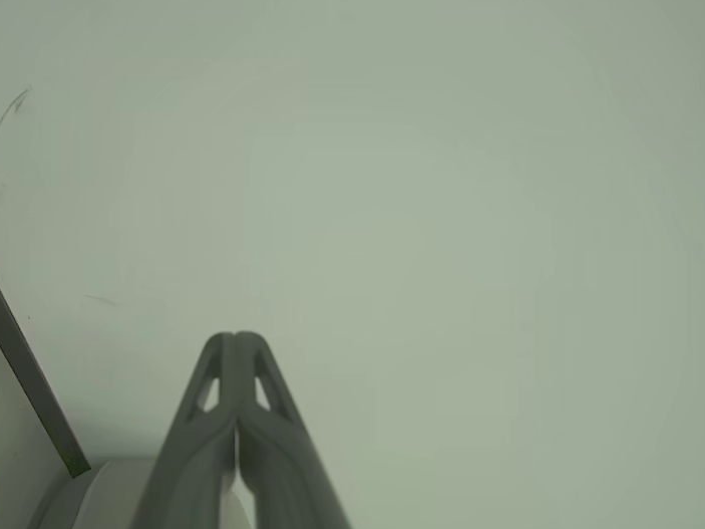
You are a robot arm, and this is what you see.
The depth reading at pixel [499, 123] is 46.0 centimeters.
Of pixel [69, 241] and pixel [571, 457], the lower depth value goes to pixel [69, 241].
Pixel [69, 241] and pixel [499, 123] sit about 44.8 centimeters from each other.
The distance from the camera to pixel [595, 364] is 58.6 centimeters.
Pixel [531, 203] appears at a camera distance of 49.5 centimeters.
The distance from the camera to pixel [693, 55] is 44.4 centimeters.
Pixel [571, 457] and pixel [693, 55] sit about 44.1 centimeters from each other.
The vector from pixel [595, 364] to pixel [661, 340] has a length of 6.5 centimeters.
